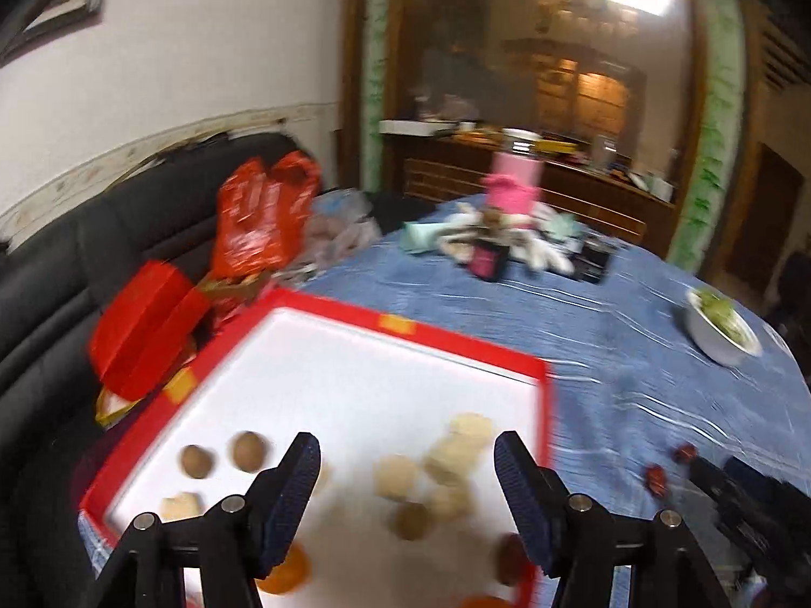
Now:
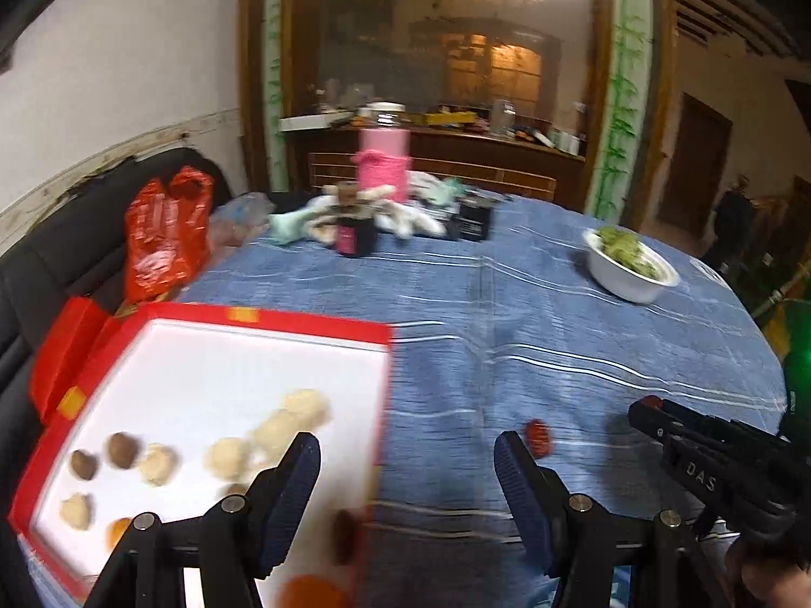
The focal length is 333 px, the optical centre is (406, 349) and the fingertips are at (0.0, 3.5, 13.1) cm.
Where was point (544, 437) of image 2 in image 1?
[662, 480]
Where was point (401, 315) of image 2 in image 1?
[545, 350]
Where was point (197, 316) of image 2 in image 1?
[340, 315]
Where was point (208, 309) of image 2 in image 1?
[354, 310]
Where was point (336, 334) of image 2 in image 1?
[494, 361]
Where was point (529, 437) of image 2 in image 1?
[650, 478]
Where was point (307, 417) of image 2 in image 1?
[476, 441]
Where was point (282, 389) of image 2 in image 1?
[443, 409]
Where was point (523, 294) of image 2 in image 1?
[639, 345]
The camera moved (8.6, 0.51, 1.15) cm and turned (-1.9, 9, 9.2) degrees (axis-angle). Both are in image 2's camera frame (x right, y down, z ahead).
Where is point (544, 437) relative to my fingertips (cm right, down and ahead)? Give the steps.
In image 1: (662, 480)
Lens distortion: too large to triangulate
Depth by eye ≈ 20.7 cm
Right of the camera ≈ 9.4 cm
Down from the camera ≈ 6.0 cm
From the fingertips = (right, down, depth) − fingertips = (9.4, 6.0, 20.7) − (0.0, 3.5, 13.1) = (9.4, 2.5, 7.6) cm
If I closed now, would that point be between the fingertips? no
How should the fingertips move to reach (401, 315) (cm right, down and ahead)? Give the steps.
In image 1: (545, 350)
Lens distortion: too large to triangulate
Depth by eye ≈ 30.6 cm
Right of the camera = (x − centre x) × depth / focal length = (401 − 406) × 30.6 / 333 = -0.5 cm
Down from the camera = (y − centre y) × depth / focal length = (315 − 349) × 30.6 / 333 = -3.1 cm
From the fingertips = (right, down, depth) − fingertips = (-0.5, -3.1, 30.6) − (0.0, 3.5, 13.1) = (-0.5, -6.6, 17.5) cm
If I closed now, would that point be between the fingertips? no
